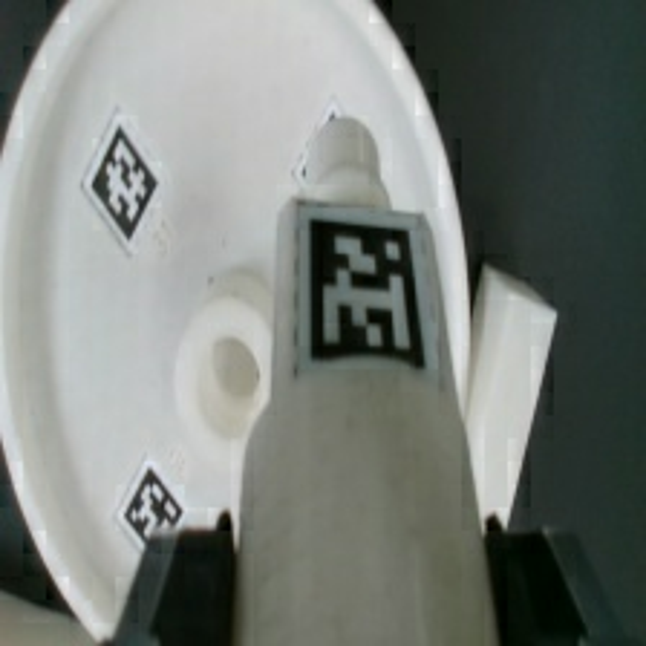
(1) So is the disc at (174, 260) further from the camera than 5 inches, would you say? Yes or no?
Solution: yes
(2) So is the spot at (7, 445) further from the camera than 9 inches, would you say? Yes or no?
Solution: no
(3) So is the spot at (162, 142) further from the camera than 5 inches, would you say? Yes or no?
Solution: yes
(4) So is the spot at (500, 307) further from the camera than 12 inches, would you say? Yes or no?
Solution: no
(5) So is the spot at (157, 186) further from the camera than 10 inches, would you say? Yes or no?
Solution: no
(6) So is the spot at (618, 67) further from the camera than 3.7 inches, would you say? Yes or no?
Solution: yes
